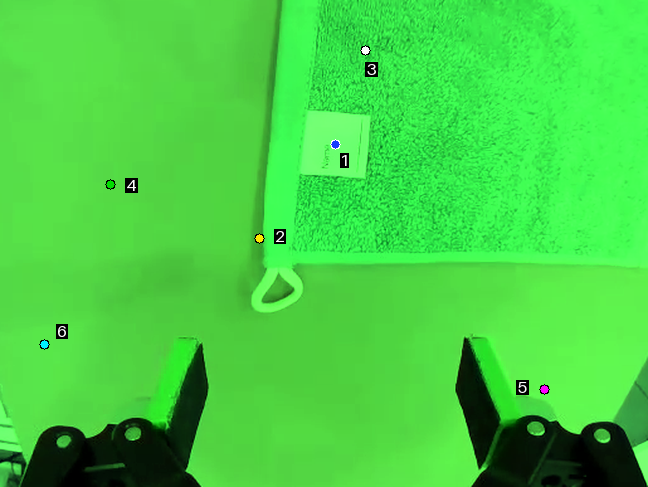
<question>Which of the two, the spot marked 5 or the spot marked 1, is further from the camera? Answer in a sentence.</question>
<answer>My answer is the spot marked 5.</answer>
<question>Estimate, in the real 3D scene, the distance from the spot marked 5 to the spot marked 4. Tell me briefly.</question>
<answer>Roughly 373 mm.</answer>
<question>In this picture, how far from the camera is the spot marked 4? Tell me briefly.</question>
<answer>206 mm.</answer>
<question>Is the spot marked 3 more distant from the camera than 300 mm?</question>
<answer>No</answer>
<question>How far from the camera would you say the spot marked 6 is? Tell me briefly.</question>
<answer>230 mm.</answer>
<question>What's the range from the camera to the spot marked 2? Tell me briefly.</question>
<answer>237 mm.</answer>
